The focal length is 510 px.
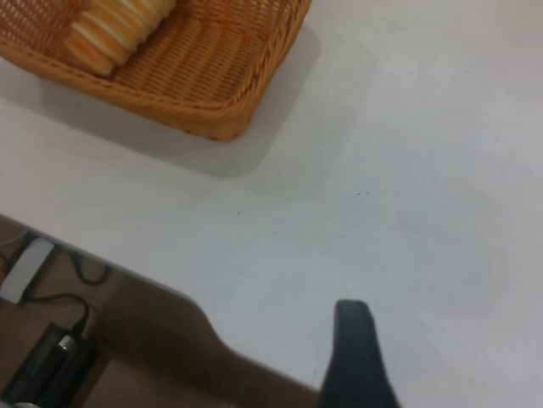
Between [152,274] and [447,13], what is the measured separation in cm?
40.4

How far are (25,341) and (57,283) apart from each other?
0.15m

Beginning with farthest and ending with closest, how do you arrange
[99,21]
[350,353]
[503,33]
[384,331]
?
[503,33] > [99,21] > [384,331] > [350,353]

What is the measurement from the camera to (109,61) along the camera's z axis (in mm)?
483

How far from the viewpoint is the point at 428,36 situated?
535 millimetres

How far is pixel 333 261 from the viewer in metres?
0.43

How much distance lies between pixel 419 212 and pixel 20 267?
3.667 ft

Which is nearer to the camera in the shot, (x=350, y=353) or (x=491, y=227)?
(x=350, y=353)

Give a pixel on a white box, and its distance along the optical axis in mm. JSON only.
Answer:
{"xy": [25, 264], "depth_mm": 1279}

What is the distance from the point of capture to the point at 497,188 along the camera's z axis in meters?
0.46

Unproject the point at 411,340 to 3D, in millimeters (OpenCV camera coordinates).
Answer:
(111, 102, 400)

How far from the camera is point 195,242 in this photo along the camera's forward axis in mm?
438

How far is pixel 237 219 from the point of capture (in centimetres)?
44.7

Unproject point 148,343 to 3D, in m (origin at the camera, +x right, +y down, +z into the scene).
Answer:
(-0.274, 0.315, 1.199)

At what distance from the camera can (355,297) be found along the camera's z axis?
415 mm

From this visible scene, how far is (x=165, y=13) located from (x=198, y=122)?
0.542 ft

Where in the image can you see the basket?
[204, 102]

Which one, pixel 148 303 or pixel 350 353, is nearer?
pixel 350 353

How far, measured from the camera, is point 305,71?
519 mm

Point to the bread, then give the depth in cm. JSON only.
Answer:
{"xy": [114, 25], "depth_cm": 47.2}
